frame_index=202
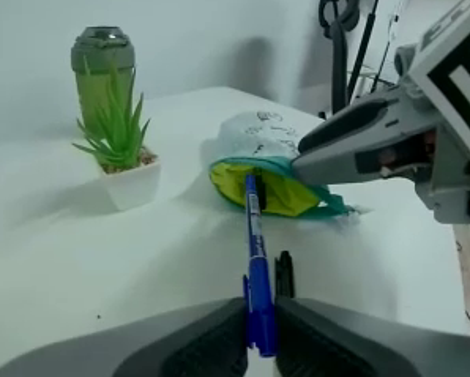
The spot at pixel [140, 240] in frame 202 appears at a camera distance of 19.2 centimeters.
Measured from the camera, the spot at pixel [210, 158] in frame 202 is 31.6 centimeters away.
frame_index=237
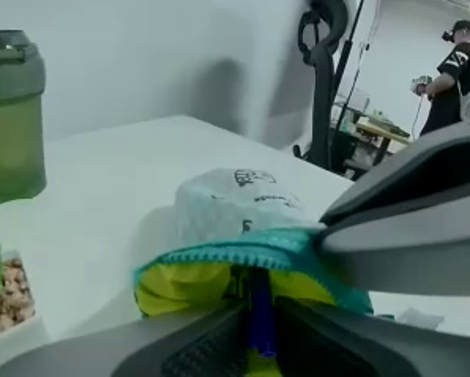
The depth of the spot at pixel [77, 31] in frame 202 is 36.5 centimeters.
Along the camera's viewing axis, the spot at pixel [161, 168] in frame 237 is 31.3 centimeters out.
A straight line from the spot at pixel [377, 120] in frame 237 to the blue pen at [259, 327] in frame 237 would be 218.3 centimeters long.
